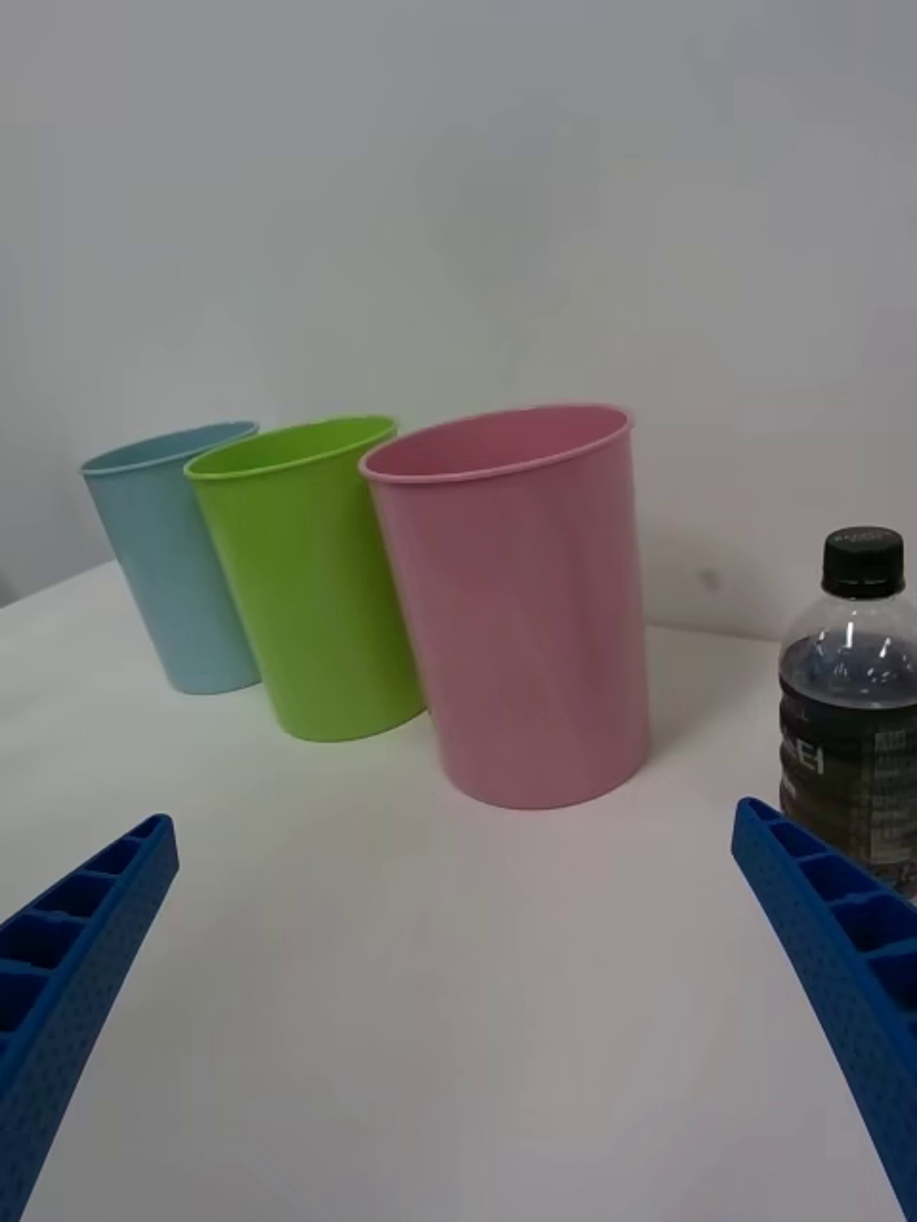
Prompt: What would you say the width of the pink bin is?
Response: 14 centimetres wide.

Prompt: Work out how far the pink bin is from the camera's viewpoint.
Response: 42 centimetres, roughly.

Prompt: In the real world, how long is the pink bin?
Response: around 27 centimetres

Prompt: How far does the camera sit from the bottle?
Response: 32 centimetres, roughly.

